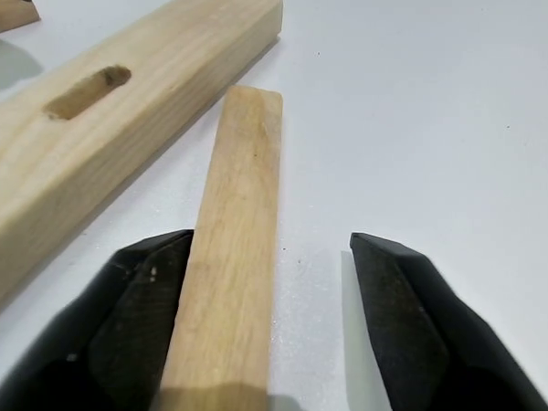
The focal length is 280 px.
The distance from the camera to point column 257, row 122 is 11.9 cm.
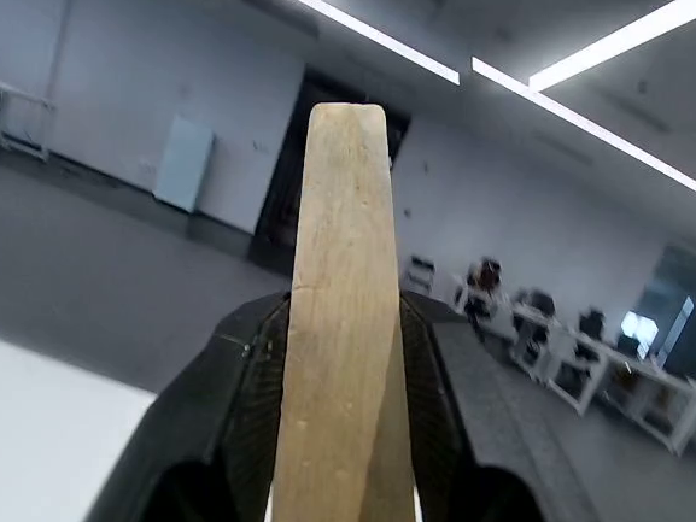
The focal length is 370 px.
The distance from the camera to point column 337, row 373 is 8.6 cm.
